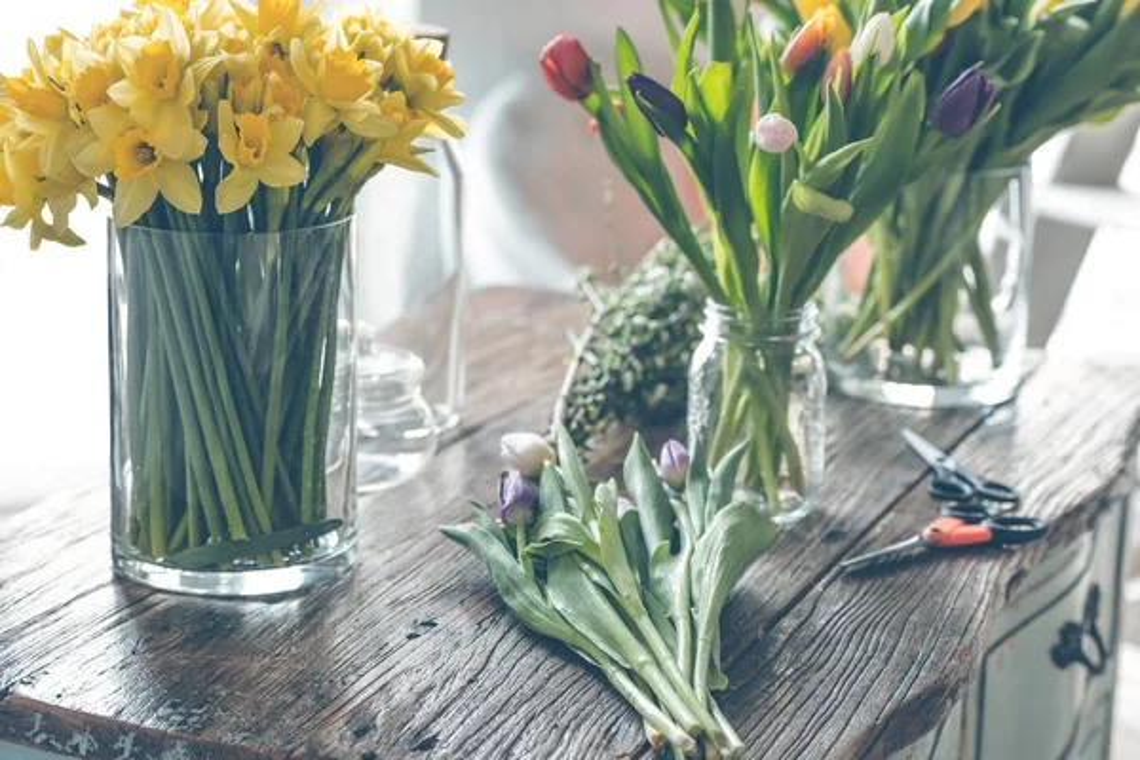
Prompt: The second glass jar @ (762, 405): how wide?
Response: approx. 0.10 m

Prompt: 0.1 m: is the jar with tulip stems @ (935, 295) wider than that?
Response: yes

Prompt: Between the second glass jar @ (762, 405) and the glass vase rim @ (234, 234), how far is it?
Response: approx. 0.43 m

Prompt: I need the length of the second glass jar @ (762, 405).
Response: approx. 0.16 m

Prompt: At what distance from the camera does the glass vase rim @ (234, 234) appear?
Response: approx. 1.50 m

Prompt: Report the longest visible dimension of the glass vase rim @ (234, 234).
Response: approx. 0.15 m

